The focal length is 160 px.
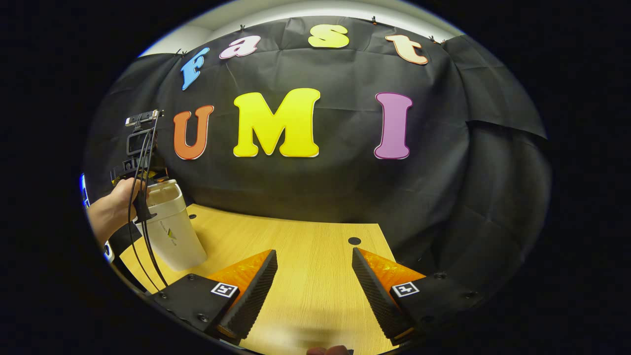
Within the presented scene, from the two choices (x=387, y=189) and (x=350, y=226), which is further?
(x=350, y=226)

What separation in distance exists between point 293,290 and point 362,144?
2.026ft

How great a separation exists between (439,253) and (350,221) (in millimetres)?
618

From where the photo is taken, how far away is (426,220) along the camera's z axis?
670 mm

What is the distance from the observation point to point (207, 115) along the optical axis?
21.46 inches

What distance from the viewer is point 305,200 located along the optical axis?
68.1 cm

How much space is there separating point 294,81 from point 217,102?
374 mm

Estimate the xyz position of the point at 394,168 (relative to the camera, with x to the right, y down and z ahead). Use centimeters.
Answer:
(32.2, -6.5, 59.2)

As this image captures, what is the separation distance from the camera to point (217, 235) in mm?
569

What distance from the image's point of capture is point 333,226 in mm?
727

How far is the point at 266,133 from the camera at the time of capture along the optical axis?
56.9 cm

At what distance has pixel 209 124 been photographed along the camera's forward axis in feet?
1.839

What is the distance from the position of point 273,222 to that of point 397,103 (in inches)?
32.29

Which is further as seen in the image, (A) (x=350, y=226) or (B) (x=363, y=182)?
(A) (x=350, y=226)

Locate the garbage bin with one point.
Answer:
(170, 229)

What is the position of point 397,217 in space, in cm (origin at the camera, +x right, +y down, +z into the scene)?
(39.2, 19.3, 67.9)

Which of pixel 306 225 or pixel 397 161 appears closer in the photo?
pixel 397 161

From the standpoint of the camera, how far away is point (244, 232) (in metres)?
0.623
